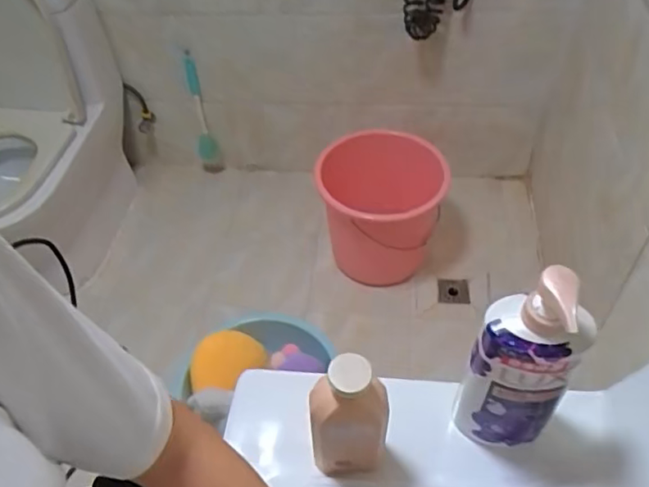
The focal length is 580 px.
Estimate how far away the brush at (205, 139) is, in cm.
181.3
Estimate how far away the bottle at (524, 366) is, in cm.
52.7
